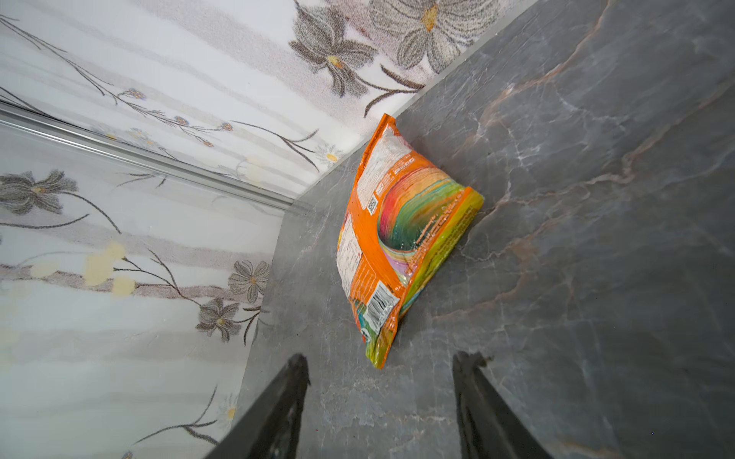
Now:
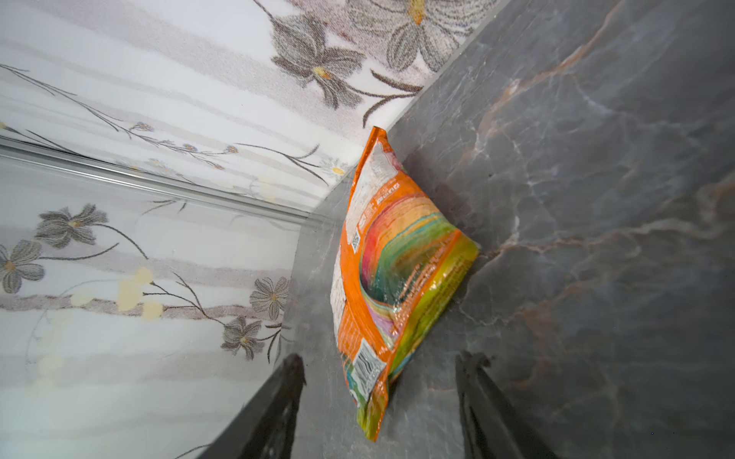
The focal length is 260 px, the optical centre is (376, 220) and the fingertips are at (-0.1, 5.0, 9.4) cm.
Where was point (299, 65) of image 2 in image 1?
[315, 52]
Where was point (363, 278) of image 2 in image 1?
[381, 233]
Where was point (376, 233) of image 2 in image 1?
[395, 196]
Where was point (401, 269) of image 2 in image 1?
[419, 221]
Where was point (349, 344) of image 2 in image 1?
[364, 289]
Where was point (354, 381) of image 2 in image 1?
[365, 321]
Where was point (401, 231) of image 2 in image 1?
[419, 193]
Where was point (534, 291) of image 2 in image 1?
[520, 230]
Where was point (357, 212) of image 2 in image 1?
[373, 182]
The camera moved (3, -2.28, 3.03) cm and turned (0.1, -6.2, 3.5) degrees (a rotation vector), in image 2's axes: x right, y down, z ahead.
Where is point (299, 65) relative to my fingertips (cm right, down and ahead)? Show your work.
Same point in image 1: (315, 52)
Lens distortion: small
With the camera's turn undone = (315, 52) rotated by (-0.1, 6.2, -3.5) degrees = (334, 59)
Disparity in x = 334 - 299 = 35 px
Pixels from centre = 334 - 376 = -42 px
Depth = (focal length * move right - pixels from centre * move ahead) / disparity = (260 * 3 - (-42) * 3.03) / 35 = (780 - (-127.26)) / 35 = 907.26 / 35 = 25.9 cm
Right of the camera ≈ -7.8 cm
Down from the camera ≈ -14.5 cm
Offset = (right, down, depth) - fingertips = (-7.8, -14.5, 25.9) - (-0.1, 5.0, 9.4) = (-7.7, -19.5, 16.5) cm
Between the fingers? no
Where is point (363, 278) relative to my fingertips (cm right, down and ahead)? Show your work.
Same point in image 1: (381, 233)
Lens distortion: small
With the camera's turn undone = (381, 233) rotated by (-0.1, 6.2, -3.5) degrees = (410, 232)
Disparity in x = 410 - 363 = 47 px
Pixels from centre = 410 - 376 = 34 px
Depth = (focal length * move right - pixels from centre * move ahead) / disparity = (260 * 3 - 34 * 3.03) / 47 = (780 - 103.02) / 47 = 676.98 / 47 = 14.4 cm
Right of the camera ≈ -0.8 cm
Down from the camera ≈ 3.0 cm
Offset = (right, down, depth) - fingertips = (-0.8, 3.0, 14.4) - (-0.1, 5.0, 9.4) = (-0.7, -2.0, 5.0) cm
Between the fingers? no
